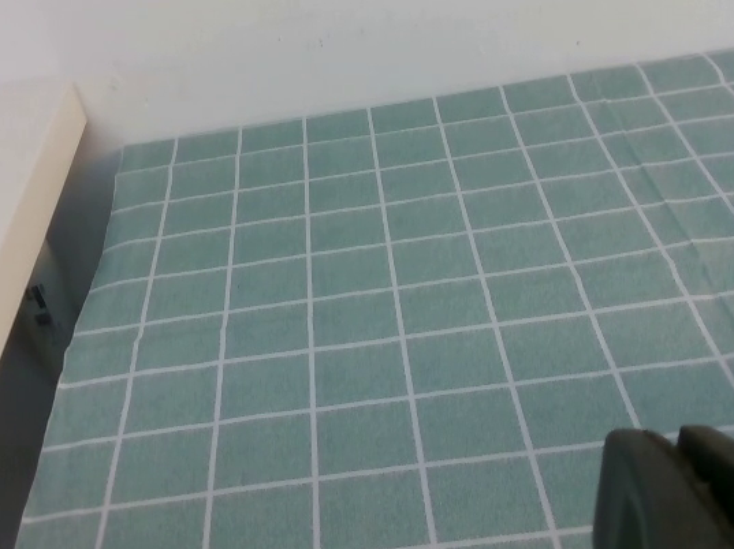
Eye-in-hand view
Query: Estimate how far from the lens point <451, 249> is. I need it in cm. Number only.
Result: 48.0
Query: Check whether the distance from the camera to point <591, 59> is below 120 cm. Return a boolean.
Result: true
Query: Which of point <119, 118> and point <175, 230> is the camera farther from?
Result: point <119, 118>
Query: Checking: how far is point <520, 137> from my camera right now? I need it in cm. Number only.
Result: 56.0
